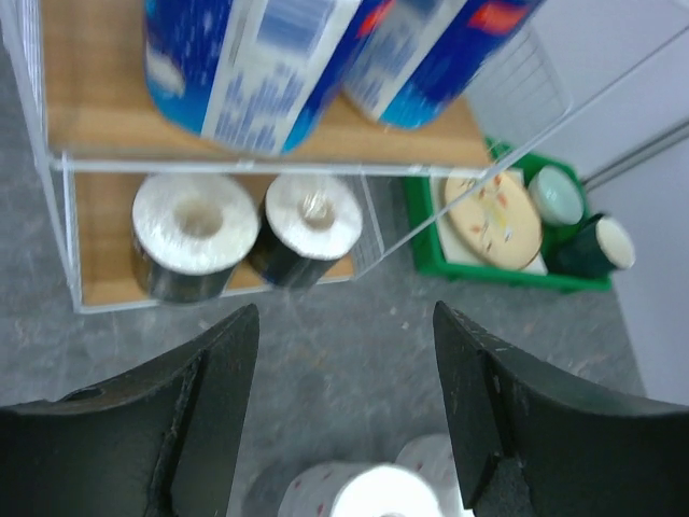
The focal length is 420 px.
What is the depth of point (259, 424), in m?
0.422
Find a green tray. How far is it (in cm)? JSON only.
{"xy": [429, 259], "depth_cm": 55.6}
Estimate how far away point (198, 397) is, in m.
0.088
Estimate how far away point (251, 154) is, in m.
0.236
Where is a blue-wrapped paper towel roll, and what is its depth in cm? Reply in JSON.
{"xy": [244, 72], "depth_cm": 17.8}
